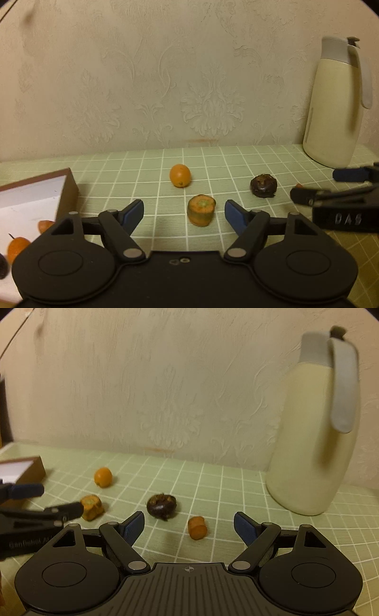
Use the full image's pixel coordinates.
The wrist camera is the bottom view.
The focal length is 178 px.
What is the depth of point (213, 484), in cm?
29.4
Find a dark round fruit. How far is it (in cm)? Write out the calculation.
Pixel: (161, 502)
Opposite edges: (147, 501), (175, 509)
Span in pixels = √((175 - 147)² + (509 - 501)²) = 29 px
Real span ≈ 3.9 cm
Depth = focal length · real span / span in pixels = 178 · 3.9 / 29 = 23.9 cm
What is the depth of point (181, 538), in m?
0.200
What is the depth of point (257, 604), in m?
0.038
